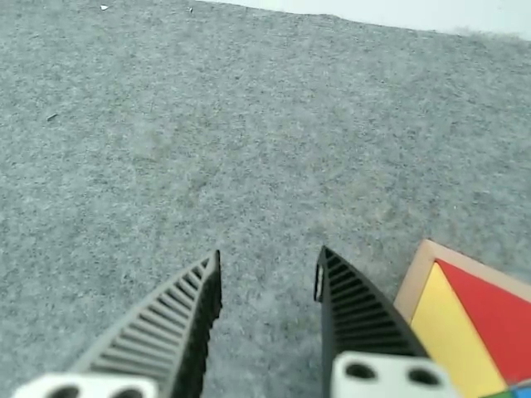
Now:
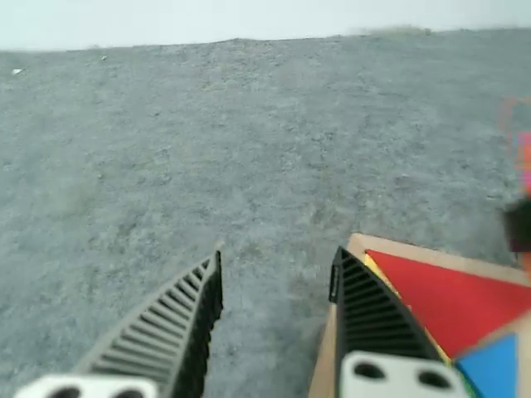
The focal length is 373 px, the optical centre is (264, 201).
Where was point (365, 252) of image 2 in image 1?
[434, 261]
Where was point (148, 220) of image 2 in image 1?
[219, 182]
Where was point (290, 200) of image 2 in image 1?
[363, 191]
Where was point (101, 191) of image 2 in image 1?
[176, 143]
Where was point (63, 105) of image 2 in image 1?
[146, 49]
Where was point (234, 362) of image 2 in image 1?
[289, 336]
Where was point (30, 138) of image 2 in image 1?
[110, 75]
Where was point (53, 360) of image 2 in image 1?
[116, 292]
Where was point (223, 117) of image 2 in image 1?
[305, 93]
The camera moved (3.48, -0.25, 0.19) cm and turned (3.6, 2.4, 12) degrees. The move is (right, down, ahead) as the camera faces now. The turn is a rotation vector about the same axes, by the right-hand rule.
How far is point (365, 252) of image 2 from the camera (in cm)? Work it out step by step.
In image 1: (434, 261)
Lens distortion: small
With the camera's turn undone = (434, 261) rotated by (-3.6, -2.4, -12) degrees = (428, 249)
Disparity in x = 428 - 365 = 63 px
Pixels from centre = 428 - 264 = 164 px
Depth = (focal length · move right - pixels from centre · move ahead) / disparity = (373 · 3.48 - 164 · 0.19) / 63 = (1298.04 - 31.16) / 63 = 1266.88 / 63 = 20.1 cm
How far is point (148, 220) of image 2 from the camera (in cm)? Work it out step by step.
In image 1: (219, 182)
Lens distortion: small
With the camera's turn undone = (219, 182) rotated by (-3.6, -2.4, -12) degrees = (203, 217)
Disparity in x = 203 - 148 = 55 px
Pixels from centre = 203 - 264 = -61 px
Depth = (focal length · move right - pixels from centre · move ahead) / disparity = (373 · 3.48 - (-61) · 0.19) / 55 = (1298.04 - (-11.59)) / 55 = 1309.63 / 55 = 23.8 cm
